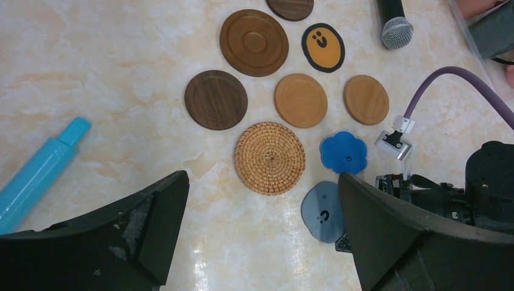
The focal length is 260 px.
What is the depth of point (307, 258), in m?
0.376
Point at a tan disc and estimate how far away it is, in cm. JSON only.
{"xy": [367, 98], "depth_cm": 45.0}
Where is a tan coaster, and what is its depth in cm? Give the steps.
Pixel: (270, 154)
Edge pixels: (243, 133), (294, 184)
Apparent size = √((294 - 243)² + (184 - 133)²) = 72 px
Physical size ≈ 10.5 cm
Depth = focal length · physical size / apparent size = 260 · 10.5 / 72 = 37.9 cm
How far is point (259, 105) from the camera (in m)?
0.398
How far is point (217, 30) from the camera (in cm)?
40.1
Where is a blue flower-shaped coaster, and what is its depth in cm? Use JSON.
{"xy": [343, 148], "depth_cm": 42.3}
